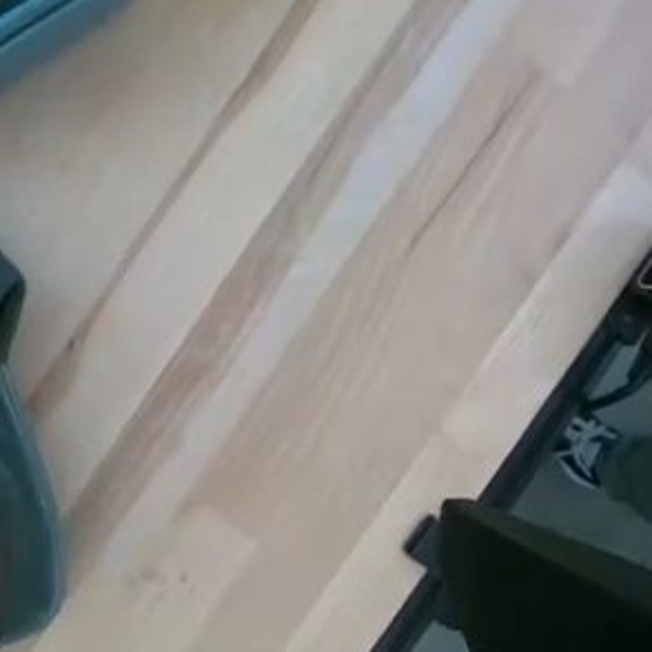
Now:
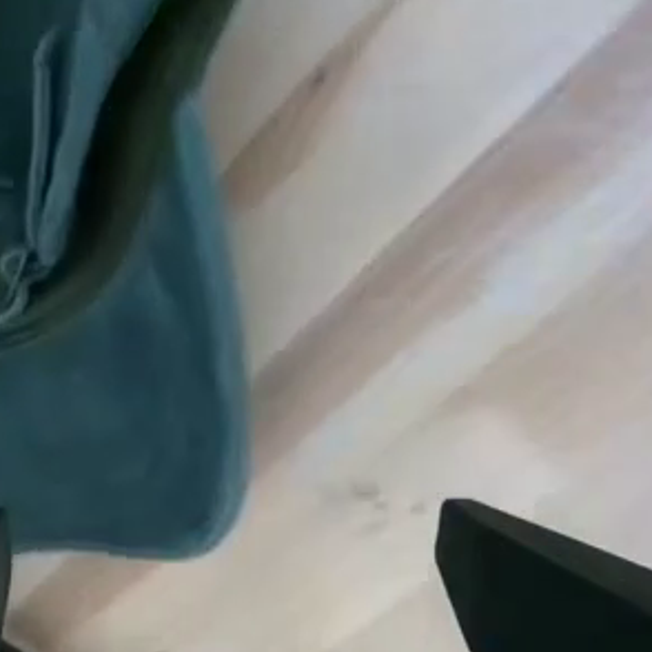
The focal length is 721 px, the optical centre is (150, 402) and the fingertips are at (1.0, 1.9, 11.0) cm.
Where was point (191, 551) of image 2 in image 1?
[40, 623]
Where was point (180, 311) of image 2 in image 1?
[14, 474]
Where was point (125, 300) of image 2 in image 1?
out of view
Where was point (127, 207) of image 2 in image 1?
out of view
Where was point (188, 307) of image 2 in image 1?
[18, 471]
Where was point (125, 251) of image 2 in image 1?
out of view
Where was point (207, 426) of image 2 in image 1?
[39, 539]
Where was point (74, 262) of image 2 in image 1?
out of view
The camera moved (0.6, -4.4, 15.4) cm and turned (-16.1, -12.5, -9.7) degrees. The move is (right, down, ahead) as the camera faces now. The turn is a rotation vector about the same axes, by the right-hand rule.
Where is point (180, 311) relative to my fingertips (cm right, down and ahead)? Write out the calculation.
In image 1: (14, 474)
Lens distortion: small
With the camera's turn undone = (14, 474) rotated by (16.1, 12.5, 9.7) degrees = (180, 260)
Shift in y = 260 - 311 = -51 px
Pixels from centre = 260 - 402 = -142 px
Depth = (focal length * move down - pixels from centre * move ahead) / shift = (721 * (-4.4) - (-142) * 15.4) / (-51) = (-3172.4 - (-2186.8)) / (-51) = -985.6 / (-51) = 19.3 cm
Right of the camera = (x - centre x) * depth / focal length = (180 - 150) * 19.3 / 721 = 0.8 cm
Down from the camera = (y - centre y) * depth / focal length = (311 - 402) * 19.3 / 721 = -2.4 cm
Offset = (right, down, depth) - fingertips = (0.8, -2.4, 19.3) - (1.0, 1.9, 11.0) = (-0.2, -4.3, 8.3) cm
Between the fingers? no
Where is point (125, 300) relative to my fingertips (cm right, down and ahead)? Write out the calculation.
In image 1: out of view, so can't triangulate
Depth by eye ≈ 19.7 cm
Right of the camera = (x - centre x) * depth / focal length = (125 - 150) * 19.7 / 721 = -0.7 cm
Down from the camera = (y - centre y) * depth / focal length = (300 - 402) * 19.7 / 721 = -2.8 cm
Offset = (right, down, depth) - fingertips = (-0.7, -2.8, 19.7) - (1.0, 1.9, 11.0) = (-1.7, -4.7, 8.7) cm
Between the fingers? no
